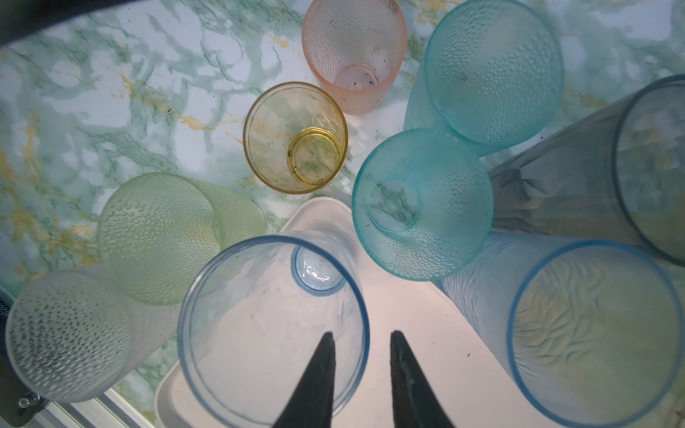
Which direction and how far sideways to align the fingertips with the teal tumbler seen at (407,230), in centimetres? 4.9 centimetres right
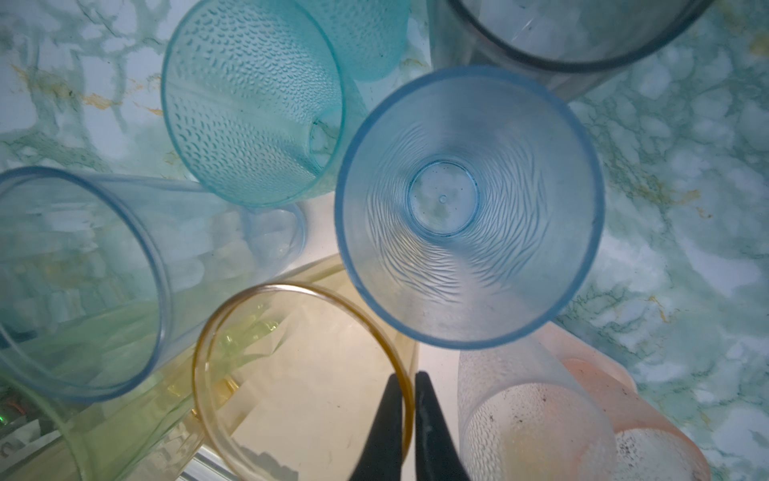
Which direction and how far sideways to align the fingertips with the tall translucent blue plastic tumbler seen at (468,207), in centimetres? 5.4 centimetres right
